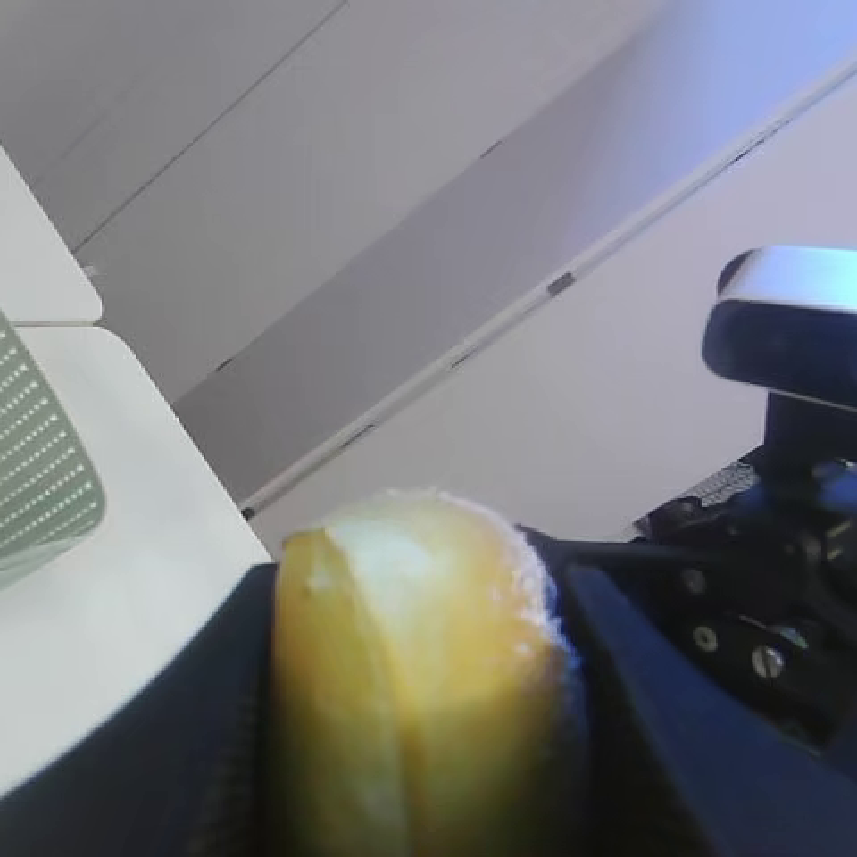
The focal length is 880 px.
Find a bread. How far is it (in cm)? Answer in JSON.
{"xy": [425, 723], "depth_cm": 8.4}
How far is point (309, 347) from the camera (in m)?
1.641
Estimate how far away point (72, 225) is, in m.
1.790
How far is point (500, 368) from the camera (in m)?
1.364
